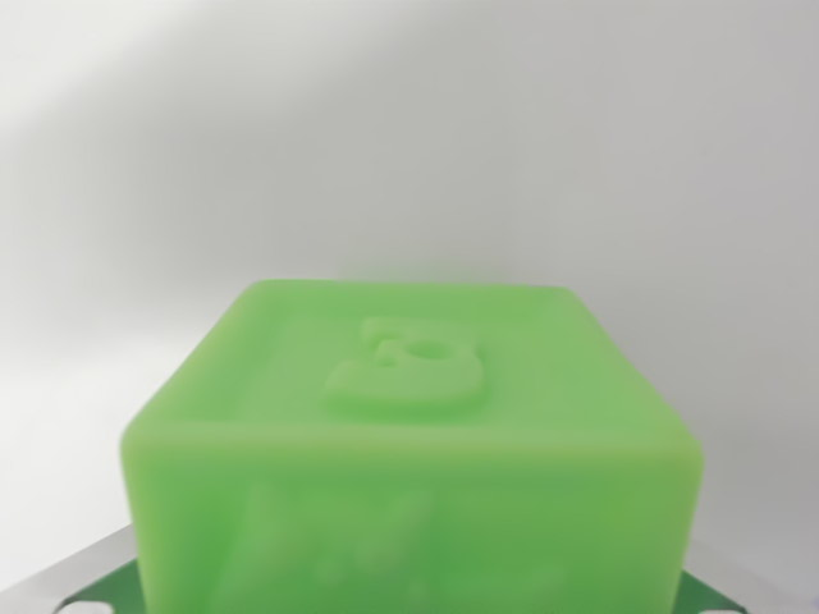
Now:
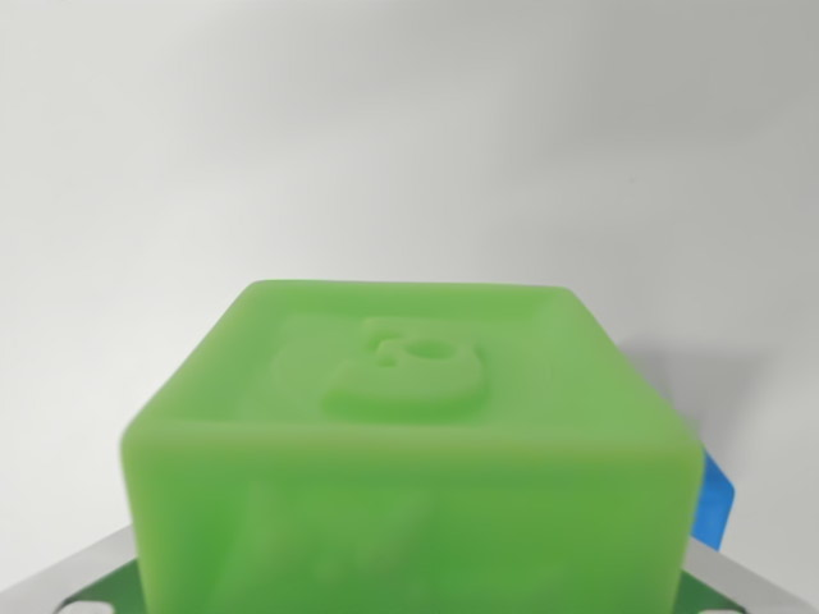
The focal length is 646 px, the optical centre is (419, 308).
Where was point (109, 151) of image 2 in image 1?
out of view
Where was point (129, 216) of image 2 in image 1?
[9, 383]
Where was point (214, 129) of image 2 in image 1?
[158, 247]
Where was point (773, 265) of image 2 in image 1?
out of view
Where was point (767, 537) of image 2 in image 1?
out of view
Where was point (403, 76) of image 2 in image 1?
[498, 169]
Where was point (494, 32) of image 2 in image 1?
[669, 100]
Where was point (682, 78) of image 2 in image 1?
out of view
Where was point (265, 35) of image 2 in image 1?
[254, 88]
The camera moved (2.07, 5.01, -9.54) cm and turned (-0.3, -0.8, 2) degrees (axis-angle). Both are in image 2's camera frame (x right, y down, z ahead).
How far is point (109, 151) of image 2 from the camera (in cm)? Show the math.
Match in image 1: out of view, so can't triangulate
Depth by eye ≈ 22.4 cm
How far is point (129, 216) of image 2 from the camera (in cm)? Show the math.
Match in image 1: (9, 383)
Lens distortion: small
Without the rotation = (9, 383) rotated by (0.3, 0.8, -2) degrees = (25, 393)
Parallax in y = 393 - 216 = 177 px
Pixels from centre = 393 - 308 = 85 px
Depth = (focal length · move down - pixels from centre · move ahead) / parallax = (646 · 5.01 - 85 · (-9.54)) / 177 = (3236.46 - (-810.9)) / 177 = 4047.36 / 177 = 22.9 cm
